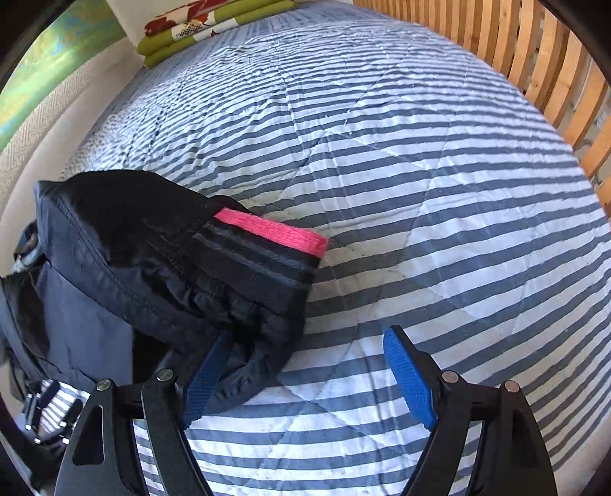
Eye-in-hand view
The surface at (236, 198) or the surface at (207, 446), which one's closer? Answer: the surface at (207, 446)
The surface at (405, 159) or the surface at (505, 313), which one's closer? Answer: the surface at (505, 313)
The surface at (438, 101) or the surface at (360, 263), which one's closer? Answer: the surface at (360, 263)
